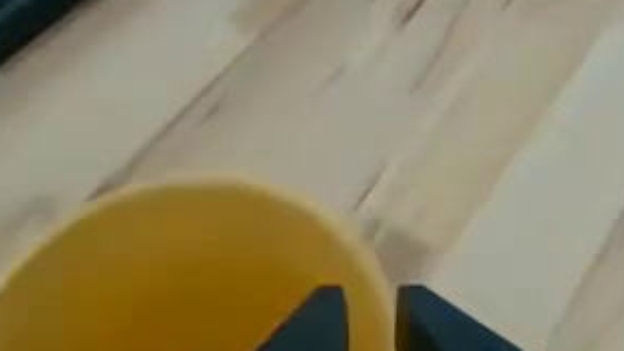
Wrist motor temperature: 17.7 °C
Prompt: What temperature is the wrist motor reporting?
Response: The wrist motor is reporting 17.7 °C.

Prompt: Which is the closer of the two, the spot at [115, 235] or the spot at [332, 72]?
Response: spot at [115, 235]

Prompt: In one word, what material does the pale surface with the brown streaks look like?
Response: Wood

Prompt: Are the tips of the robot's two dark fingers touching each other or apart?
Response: Apart

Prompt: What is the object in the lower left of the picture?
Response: It is a round yellow container, like a cup or bowl.

